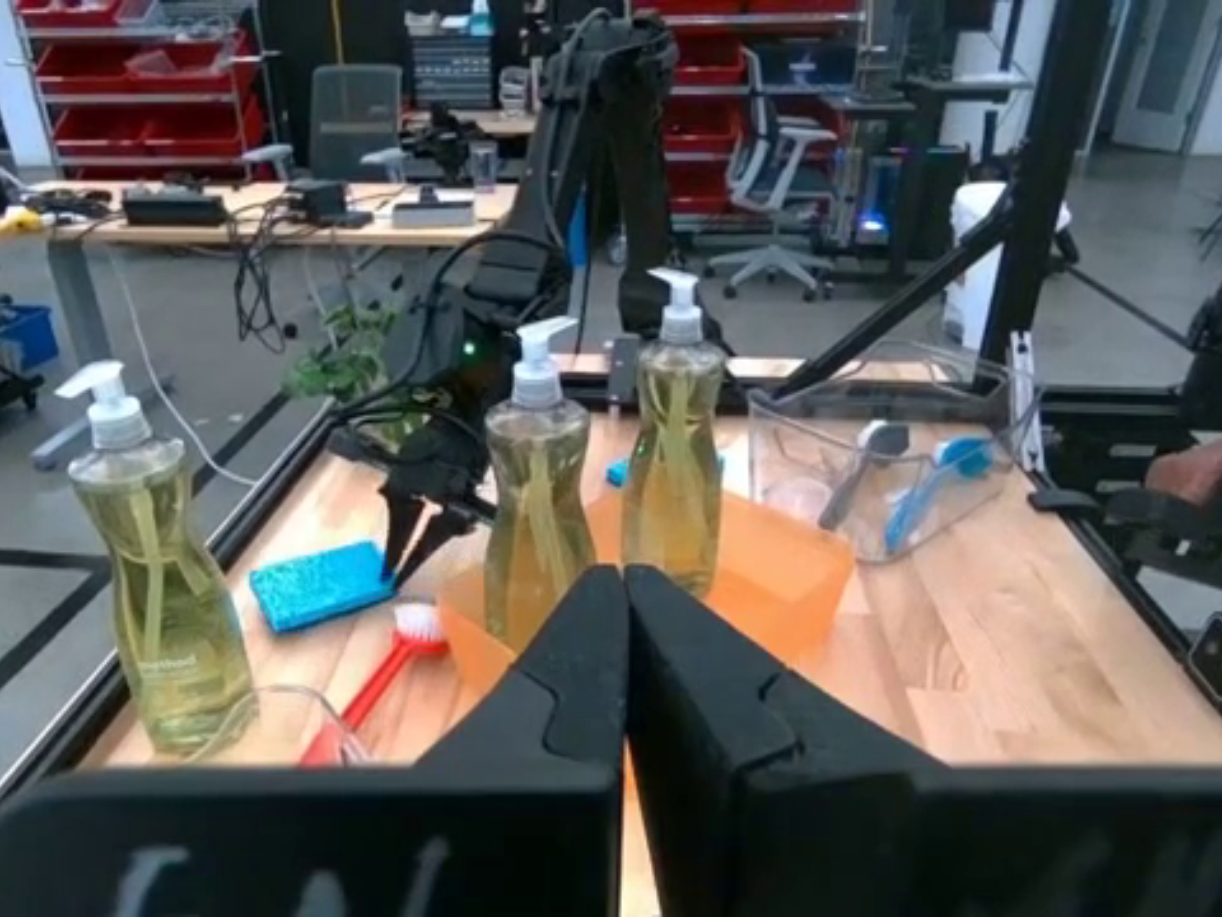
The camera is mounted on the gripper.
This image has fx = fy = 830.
1. Suppose I mirror this picture across its vertical axis. Would the blue sponge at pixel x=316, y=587 then appear on the right or left?
right
2. To drag the pump bottle at pixel x=179, y=645 toward the middle of the image, which side of it do you hold, right or left?
right
